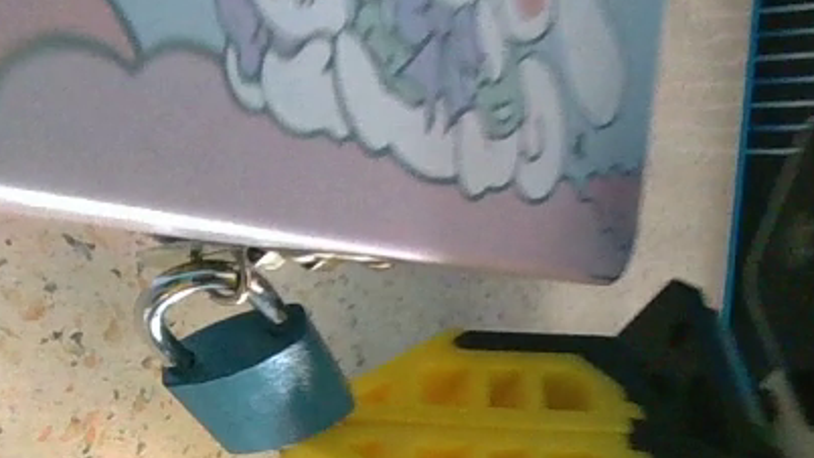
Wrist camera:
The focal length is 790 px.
Any idea how wide the padlock at (256, 375) is in m? Digits only. Answer: 0.024
